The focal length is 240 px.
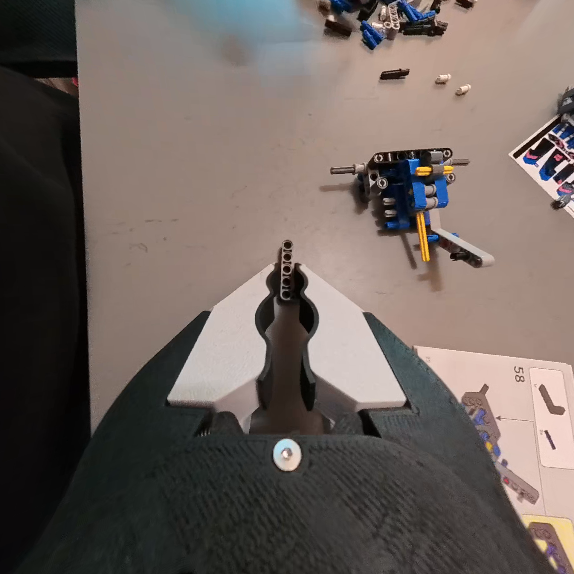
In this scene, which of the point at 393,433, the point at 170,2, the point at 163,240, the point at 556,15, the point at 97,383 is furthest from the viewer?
the point at 556,15

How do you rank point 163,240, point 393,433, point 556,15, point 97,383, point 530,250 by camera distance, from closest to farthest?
point 393,433
point 97,383
point 163,240
point 530,250
point 556,15

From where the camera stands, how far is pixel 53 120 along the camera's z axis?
165mm

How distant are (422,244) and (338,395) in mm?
131

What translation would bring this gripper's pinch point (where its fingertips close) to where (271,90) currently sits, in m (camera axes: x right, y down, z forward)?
(-0.012, -0.141, 0.038)

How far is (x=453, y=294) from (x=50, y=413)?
24.8cm

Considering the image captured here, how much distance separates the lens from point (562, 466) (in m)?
0.140

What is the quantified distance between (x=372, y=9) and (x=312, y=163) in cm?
17.4

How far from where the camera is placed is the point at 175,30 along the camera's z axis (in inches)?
7.68

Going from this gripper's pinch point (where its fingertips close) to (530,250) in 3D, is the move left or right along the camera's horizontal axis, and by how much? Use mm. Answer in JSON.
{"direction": "right", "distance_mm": 180}

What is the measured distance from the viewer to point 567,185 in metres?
0.197

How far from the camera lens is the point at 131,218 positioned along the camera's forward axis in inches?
6.07

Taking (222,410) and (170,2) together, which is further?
(170,2)

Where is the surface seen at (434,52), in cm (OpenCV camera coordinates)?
(13.5, -21.4, 22.0)

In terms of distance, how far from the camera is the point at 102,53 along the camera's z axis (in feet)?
0.597

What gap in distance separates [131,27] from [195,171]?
0.464 ft

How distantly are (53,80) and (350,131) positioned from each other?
0.927 ft

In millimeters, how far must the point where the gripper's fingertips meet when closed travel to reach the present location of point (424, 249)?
90

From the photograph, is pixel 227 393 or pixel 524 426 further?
pixel 524 426

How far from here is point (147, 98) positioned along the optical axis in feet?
0.581

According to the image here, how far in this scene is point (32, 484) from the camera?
0.398 feet

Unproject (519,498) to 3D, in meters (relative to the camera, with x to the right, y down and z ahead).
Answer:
(0.130, 0.118, 0.134)

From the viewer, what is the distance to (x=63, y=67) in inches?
8.69

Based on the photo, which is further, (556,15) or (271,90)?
(556,15)

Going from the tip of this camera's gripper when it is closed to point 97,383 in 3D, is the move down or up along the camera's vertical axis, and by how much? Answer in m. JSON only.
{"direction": "down", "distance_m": 0.066}

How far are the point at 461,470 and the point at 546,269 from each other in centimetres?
20.4

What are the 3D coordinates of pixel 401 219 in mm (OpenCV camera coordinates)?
(76, -45, 161)
